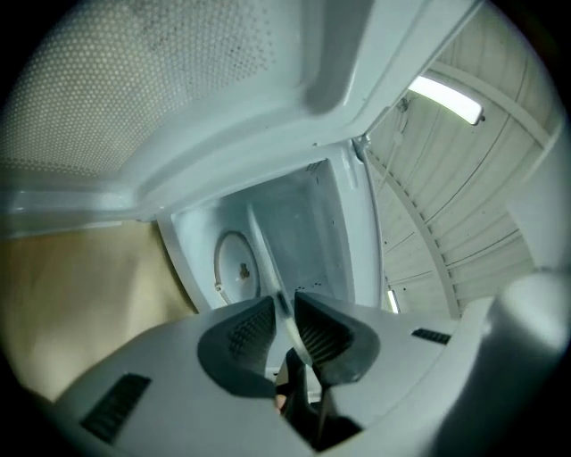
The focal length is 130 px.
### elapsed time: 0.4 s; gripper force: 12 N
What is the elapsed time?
The elapsed time is 0.4 s.

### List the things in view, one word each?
Microwave

### Please tell me the depth of the spot at pixel column 226, row 261 as seen from the camera.
Its depth is about 23.0 cm.

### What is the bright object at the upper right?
A ceiling light

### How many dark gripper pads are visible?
There are two dark gripper pads.

